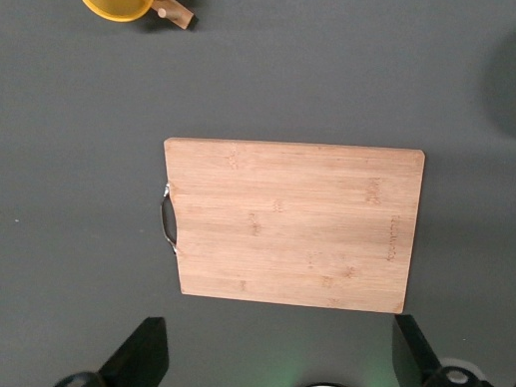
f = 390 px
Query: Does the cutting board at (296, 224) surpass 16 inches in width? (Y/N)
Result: N
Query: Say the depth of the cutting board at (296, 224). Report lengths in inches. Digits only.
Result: 20.4
